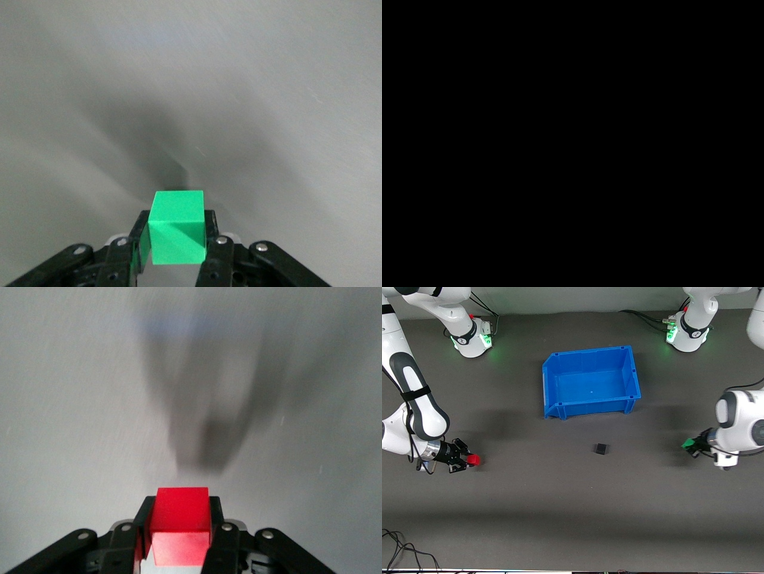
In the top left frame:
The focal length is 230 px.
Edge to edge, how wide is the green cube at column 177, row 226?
0.034 m.

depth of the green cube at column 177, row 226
0.141 m.

